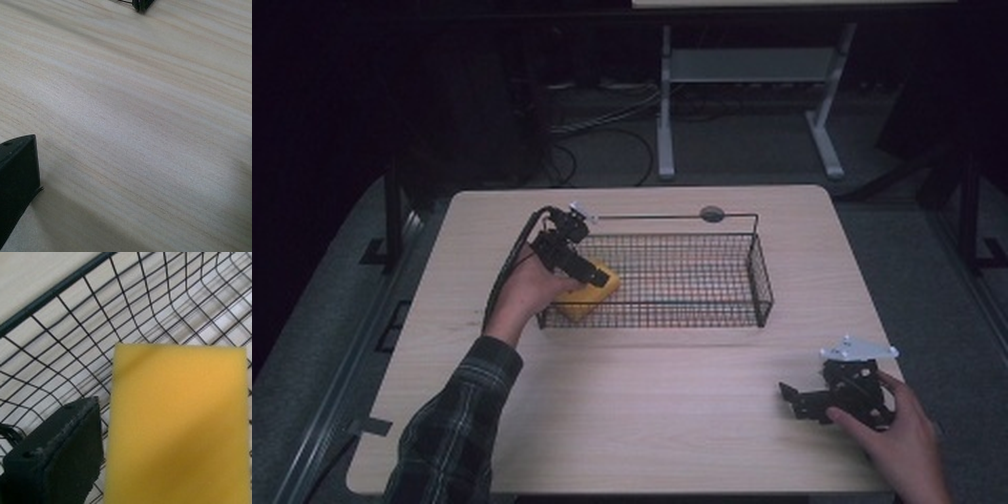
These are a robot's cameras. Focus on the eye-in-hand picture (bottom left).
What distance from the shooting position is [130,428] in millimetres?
143

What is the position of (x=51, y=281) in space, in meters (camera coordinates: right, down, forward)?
(-0.047, -0.063, 0.216)

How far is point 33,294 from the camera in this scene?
0.708ft

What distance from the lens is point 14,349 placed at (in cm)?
20.6

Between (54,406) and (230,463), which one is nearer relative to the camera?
(230,463)

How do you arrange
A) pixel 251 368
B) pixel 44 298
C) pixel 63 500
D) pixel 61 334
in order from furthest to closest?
pixel 61 334 > pixel 251 368 > pixel 44 298 > pixel 63 500

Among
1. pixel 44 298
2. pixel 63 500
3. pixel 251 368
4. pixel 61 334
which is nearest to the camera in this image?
pixel 63 500

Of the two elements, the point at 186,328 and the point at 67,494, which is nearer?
the point at 67,494

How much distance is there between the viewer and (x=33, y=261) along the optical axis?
222mm

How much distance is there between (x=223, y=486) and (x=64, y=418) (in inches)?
3.23

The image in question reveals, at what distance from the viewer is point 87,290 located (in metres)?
0.21

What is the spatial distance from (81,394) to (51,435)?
0.369 feet

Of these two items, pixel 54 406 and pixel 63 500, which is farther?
pixel 54 406

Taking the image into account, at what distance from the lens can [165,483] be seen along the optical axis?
5.20 inches

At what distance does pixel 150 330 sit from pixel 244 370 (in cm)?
7.2

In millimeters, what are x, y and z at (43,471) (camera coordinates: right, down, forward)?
(-17, 20, 67)

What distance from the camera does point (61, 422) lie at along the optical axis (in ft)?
0.27

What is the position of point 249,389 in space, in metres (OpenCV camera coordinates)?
(0.075, 0.007, 0.172)

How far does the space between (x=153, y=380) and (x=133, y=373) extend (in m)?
0.01

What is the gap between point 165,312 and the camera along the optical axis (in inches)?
7.69

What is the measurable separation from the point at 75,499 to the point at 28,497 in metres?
0.01

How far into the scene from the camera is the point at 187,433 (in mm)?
137

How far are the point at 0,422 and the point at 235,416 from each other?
0.12 meters
